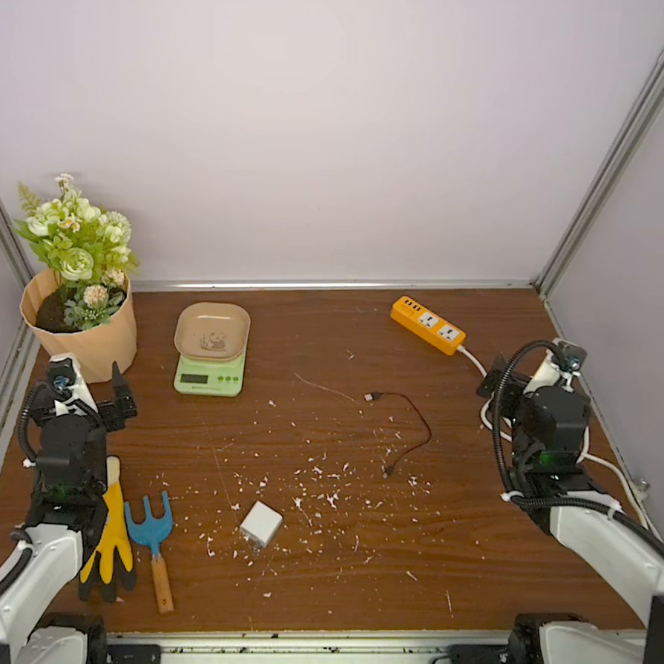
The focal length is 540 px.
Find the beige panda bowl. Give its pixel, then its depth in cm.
(205, 332), 110.3 cm
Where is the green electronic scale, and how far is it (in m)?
(195, 377), 1.063 m
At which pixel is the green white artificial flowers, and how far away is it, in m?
(89, 257), 0.914 m
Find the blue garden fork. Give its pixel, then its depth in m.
(150, 528), 0.872 m
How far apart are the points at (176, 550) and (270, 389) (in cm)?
34.2
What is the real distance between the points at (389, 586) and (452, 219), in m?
0.738
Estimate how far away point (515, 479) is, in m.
0.667
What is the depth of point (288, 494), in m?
0.922
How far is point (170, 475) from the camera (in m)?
0.950
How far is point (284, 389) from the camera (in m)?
1.055
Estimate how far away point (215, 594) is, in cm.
82.2
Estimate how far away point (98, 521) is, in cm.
64.8
